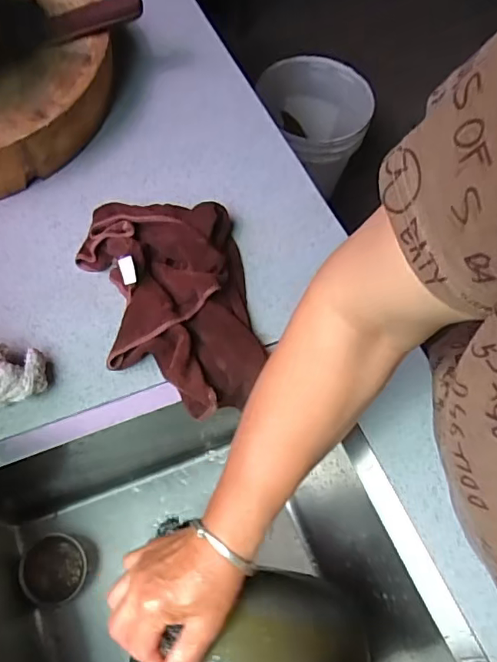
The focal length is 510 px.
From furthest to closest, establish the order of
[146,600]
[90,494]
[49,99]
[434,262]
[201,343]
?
[90,494]
[49,99]
[201,343]
[146,600]
[434,262]

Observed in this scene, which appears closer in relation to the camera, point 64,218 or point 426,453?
point 426,453

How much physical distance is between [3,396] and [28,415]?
0.113 ft

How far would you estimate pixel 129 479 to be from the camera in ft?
2.066

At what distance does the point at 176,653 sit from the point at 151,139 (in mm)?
541

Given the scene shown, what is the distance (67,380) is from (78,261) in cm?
13.3

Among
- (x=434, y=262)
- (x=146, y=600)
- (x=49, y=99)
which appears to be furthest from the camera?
(x=49, y=99)

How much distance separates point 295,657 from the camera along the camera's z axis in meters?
0.397

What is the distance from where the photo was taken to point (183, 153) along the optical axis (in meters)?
0.614

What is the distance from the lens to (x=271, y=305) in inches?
21.21

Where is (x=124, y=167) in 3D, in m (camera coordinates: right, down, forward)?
(-0.151, -0.192, 0.590)

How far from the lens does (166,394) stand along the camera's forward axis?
480mm

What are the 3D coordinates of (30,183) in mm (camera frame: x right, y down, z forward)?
(-255, -171, 559)

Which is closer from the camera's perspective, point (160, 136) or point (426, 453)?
point (426, 453)

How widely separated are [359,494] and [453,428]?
23.7 cm

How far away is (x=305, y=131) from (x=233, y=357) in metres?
1.180

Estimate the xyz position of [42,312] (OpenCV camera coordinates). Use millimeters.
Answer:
(-216, -20, 499)

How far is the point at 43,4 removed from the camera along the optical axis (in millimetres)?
610

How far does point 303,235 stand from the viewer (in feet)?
1.900

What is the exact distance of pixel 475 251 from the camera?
9.67 inches

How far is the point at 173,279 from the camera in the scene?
502 millimetres

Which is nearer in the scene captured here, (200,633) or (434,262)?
(434,262)

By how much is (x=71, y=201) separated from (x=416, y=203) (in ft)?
1.383
